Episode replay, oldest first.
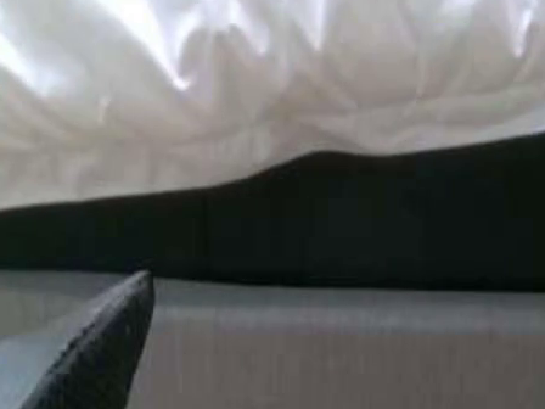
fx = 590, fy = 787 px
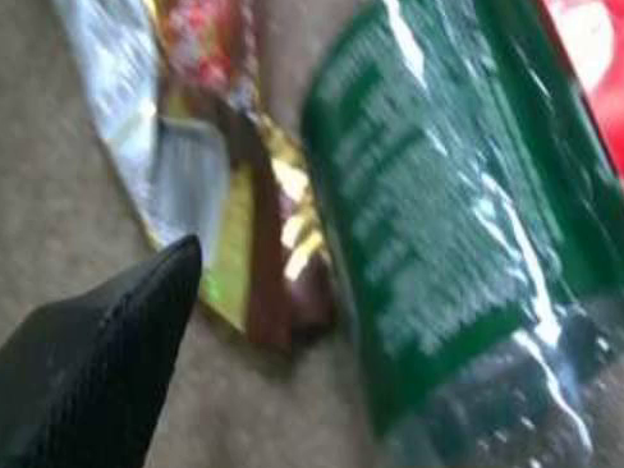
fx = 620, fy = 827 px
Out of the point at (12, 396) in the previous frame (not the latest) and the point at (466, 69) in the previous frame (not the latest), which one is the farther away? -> That would be the point at (466, 69) in the previous frame (not the latest).
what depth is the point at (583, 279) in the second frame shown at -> Roughly 0.091 m from the viewpoint.
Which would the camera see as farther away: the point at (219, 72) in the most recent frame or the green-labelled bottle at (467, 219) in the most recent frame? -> The point at (219, 72) in the most recent frame is deeper.
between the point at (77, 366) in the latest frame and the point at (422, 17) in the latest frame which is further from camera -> The point at (422, 17) in the latest frame, by depth.
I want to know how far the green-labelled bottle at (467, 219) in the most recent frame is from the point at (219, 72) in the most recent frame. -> The distance is about 0.086 m.
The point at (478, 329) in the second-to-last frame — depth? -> I'd estimate 0.539 m.
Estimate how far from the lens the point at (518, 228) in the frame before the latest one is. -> Close to 0.532 m.
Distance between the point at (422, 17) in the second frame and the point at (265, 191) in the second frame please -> 0.049 m
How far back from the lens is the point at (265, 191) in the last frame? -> The depth is 0.141 m.
